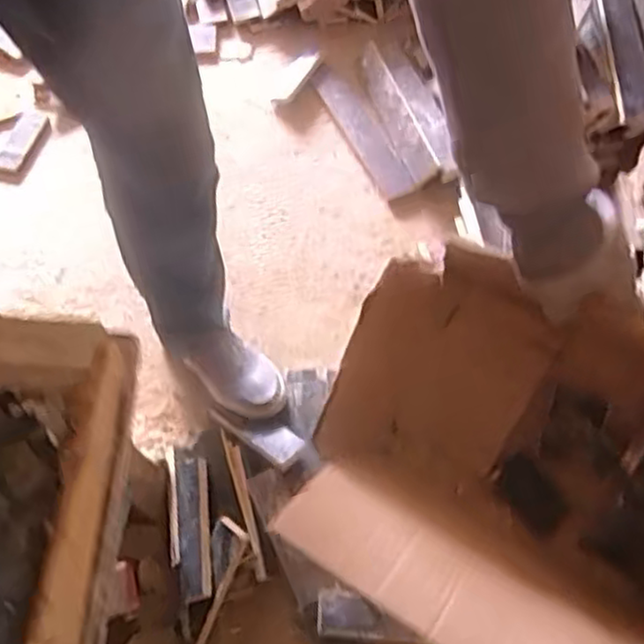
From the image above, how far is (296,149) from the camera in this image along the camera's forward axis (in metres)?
1.421

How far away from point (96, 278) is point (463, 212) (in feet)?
2.203

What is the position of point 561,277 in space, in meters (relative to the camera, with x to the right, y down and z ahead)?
(0.173, -0.033, 0.511)

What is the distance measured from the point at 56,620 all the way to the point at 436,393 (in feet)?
1.325

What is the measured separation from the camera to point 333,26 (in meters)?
1.502

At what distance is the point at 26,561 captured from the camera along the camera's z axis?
0.448m

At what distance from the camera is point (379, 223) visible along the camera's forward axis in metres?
1.324

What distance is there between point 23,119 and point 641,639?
1411 millimetres

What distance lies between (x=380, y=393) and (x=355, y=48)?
102.0 cm

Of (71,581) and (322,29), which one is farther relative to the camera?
(322,29)

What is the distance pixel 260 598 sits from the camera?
1.022 metres

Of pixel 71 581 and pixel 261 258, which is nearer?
pixel 71 581

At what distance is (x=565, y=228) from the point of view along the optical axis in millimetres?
496

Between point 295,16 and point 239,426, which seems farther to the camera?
point 295,16

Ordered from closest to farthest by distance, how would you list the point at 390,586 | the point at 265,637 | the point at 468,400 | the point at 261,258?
the point at 390,586 < the point at 468,400 < the point at 265,637 < the point at 261,258

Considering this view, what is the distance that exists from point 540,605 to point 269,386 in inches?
24.46

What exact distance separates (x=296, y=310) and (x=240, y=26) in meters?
0.731

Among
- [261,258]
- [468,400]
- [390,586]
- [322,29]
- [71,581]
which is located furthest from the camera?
[322,29]

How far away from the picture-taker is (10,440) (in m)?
0.495

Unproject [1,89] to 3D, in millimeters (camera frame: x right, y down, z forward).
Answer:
(-698, -508, 1494)

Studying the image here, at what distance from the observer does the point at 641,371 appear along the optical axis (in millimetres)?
624

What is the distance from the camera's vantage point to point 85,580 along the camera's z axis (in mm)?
434

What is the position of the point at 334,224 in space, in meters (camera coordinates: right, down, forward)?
(0.025, -0.189, 1.343)
